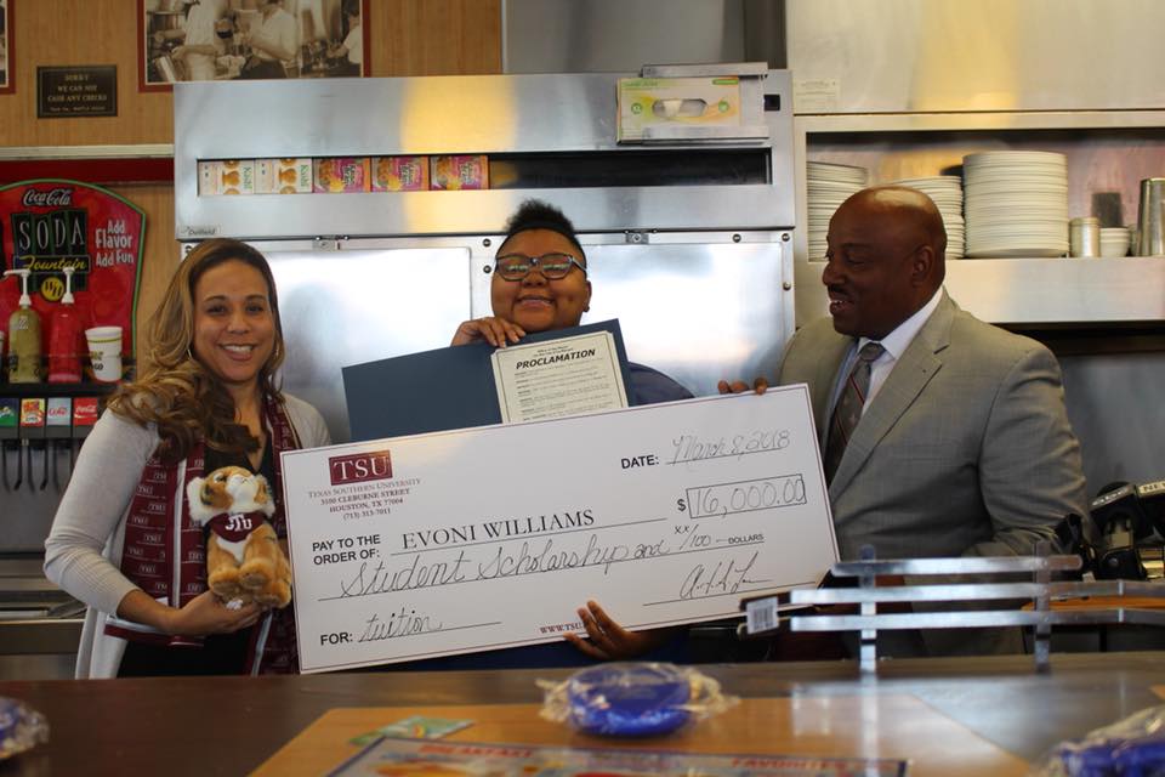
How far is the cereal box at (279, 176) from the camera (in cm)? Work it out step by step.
Opposite edges: (253, 177), (312, 175)
Actual size: about 15.7 cm
Size in the image = sqrt((312 - 253)^2 + (177 - 175)^2) = 59 px
Focal length: about 1200 px
Depth = focal length * actual size / size in the image = 1200 * 15.7 / 59 = 319.3 cm
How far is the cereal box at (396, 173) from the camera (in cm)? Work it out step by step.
Opposite edges: (370, 174), (429, 173)
Actual size: about 15.7 cm
Size in the image = sqrt((429 - 370)^2 + (174 - 173)^2) = 59 px
Depth = focal length * actual size / size in the image = 1200 * 15.7 / 59 = 319.3 cm
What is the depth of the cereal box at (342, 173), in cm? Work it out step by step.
Opposite edges: (312, 175), (370, 175)
Actual size: about 15.4 cm
Size in the image = 370 - 312 = 58 px
Depth = focal length * actual size / size in the image = 1200 * 15.4 / 58 = 318.6 cm
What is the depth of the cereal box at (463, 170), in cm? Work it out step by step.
Opposite edges: (429, 173), (489, 172)
Actual size: about 16.1 cm
Size in the image = sqrt((489 - 429)^2 + (173 - 172)^2) = 60 px
Depth = focal length * actual size / size in the image = 1200 * 16.1 / 60 = 322.0 cm
